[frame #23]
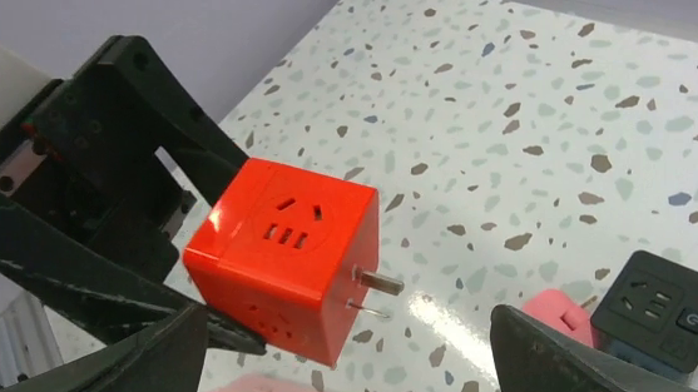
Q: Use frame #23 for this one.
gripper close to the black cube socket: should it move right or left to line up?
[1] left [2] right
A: [2]
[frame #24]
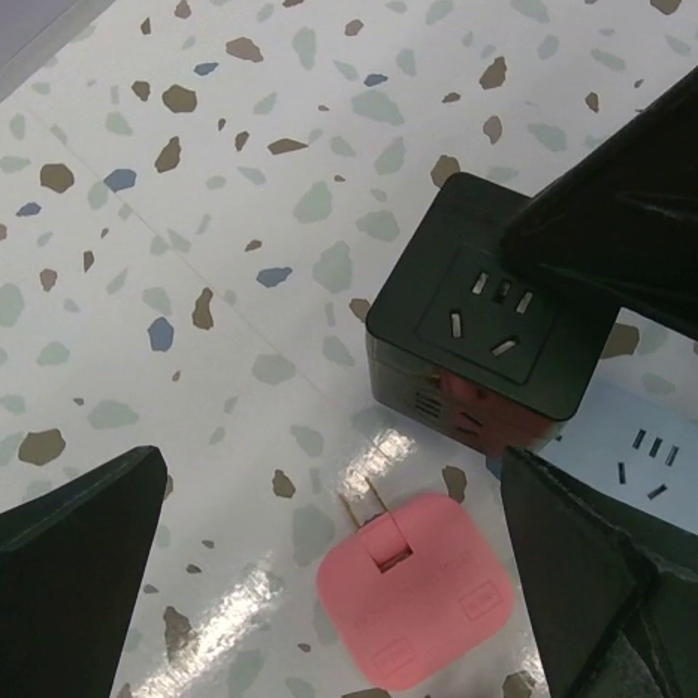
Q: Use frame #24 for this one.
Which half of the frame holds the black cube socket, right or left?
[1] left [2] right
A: [2]
